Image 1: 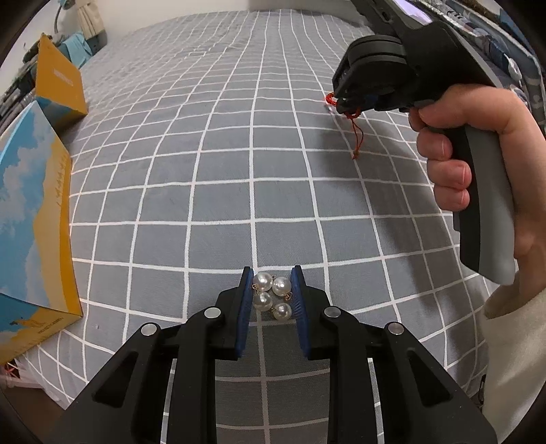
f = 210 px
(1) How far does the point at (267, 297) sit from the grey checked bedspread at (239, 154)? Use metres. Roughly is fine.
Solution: ~0.13 meters
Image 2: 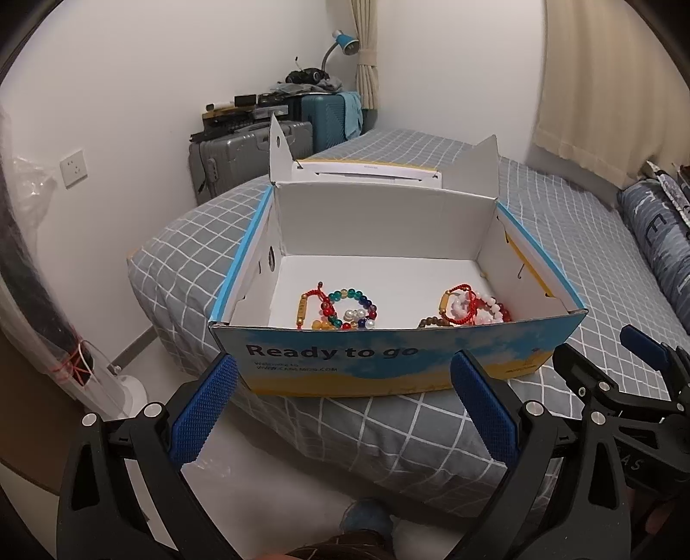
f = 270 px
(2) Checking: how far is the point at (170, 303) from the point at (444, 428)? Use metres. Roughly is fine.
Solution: About 0.41 meters apart.
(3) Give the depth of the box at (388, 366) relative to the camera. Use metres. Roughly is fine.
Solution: Approximately 0.20 meters.
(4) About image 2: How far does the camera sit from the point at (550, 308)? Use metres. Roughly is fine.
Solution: Estimated at 0.24 meters.
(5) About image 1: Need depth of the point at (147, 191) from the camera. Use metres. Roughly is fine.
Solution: The depth is 0.16 meters.
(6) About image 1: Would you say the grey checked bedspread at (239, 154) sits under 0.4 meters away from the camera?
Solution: Yes.
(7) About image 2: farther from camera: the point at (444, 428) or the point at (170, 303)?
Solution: The point at (170, 303) is further.
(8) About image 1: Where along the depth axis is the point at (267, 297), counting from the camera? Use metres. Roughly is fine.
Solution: 0.12 meters from the camera.
